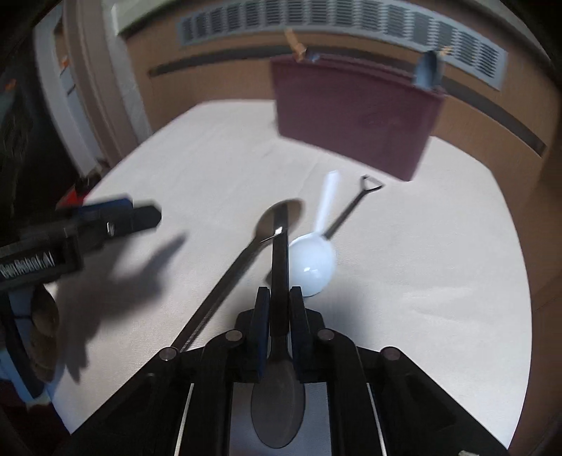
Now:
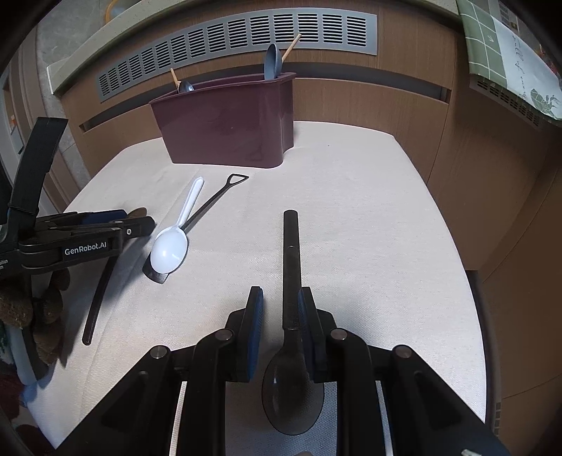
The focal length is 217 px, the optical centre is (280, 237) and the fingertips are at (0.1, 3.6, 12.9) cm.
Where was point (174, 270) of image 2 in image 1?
[318, 293]
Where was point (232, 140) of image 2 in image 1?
[363, 135]
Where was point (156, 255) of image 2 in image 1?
[294, 268]
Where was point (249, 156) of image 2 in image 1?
[377, 157]
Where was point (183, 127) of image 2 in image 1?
[306, 101]
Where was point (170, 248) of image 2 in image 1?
[313, 264]
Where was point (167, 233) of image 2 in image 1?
[307, 241]
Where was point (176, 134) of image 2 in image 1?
[295, 106]
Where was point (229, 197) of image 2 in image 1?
[368, 206]
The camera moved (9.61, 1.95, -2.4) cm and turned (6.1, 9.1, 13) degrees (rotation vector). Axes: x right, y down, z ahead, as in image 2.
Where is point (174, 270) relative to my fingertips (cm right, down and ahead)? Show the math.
Same point in image 1: (318, 293)
Lens distortion: too large to triangulate
Depth by eye ~ 15.8 cm
Right of the camera ~ -8.5 cm
Down from the camera ~ 2.7 cm
From the fingertips = (right, down, depth) - fingertips = (-8.5, 2.7, 15.8) - (0.1, 3.6, 12.9) = (-8.6, -0.9, 2.9) cm
Is that point where the fingertips would close? no
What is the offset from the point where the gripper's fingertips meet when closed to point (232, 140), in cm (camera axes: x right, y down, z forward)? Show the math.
Same point in image 1: (363, 135)
Lens distortion: too large to triangulate
Depth by eye ~ 22.7 cm
Right of the camera ~ -5.4 cm
Down from the camera ~ -11.1 cm
From the fingertips = (right, down, depth) - fingertips = (-5.4, -11.1, 22.7) - (0.1, 3.6, 12.9) = (-5.5, -14.7, 9.8) cm
Is that point where the fingertips would close? no
